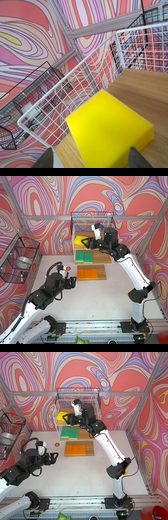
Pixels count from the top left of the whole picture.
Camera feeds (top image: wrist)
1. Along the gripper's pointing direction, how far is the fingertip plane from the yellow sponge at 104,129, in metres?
0.026 meters
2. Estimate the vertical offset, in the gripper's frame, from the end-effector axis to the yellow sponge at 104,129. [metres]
up 0.001 meters
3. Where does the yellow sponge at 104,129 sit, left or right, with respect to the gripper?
right
